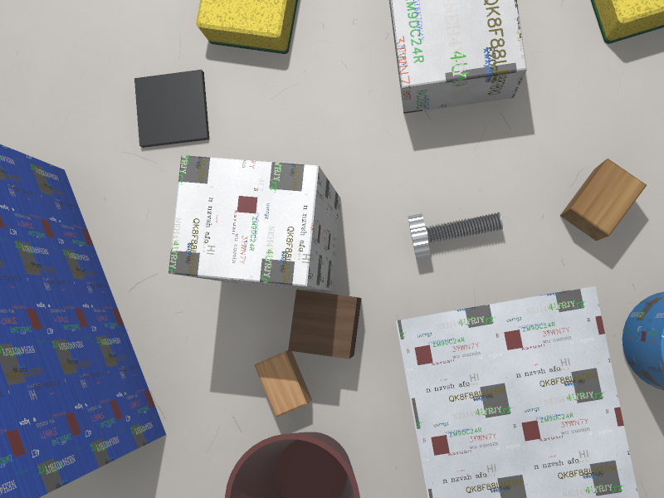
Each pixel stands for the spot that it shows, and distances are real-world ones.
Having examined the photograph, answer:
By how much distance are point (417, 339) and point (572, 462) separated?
0.117m

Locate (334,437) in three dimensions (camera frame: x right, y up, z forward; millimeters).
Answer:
(1, -125, 520)

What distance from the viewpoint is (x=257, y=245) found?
0.411m

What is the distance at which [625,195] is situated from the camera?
475 millimetres

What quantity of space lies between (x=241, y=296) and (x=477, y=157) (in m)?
0.184

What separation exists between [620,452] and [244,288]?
0.846 ft

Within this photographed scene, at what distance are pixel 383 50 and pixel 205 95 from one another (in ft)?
0.415

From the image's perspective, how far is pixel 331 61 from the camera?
21.24 inches

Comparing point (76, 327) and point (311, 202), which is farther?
point (76, 327)

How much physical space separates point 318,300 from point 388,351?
0.216 ft

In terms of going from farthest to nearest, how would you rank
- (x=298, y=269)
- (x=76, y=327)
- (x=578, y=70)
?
1. (x=578, y=70)
2. (x=76, y=327)
3. (x=298, y=269)

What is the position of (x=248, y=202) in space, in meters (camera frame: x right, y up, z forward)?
(-0.044, 0.024, 0.413)

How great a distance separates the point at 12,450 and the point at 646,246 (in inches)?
15.36

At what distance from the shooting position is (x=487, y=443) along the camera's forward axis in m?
0.478

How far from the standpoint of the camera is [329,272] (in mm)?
501

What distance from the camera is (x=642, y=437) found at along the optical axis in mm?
499

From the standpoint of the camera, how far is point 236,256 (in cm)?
41.2

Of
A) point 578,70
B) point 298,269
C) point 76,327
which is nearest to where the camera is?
point 298,269

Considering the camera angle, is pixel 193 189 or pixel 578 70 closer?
pixel 193 189

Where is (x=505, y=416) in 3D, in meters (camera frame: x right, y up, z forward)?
(0.106, -0.102, 0.478)

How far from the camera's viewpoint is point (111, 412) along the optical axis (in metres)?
0.462

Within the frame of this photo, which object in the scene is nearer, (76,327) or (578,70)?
(76,327)

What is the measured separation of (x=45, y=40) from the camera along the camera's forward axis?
0.563 metres
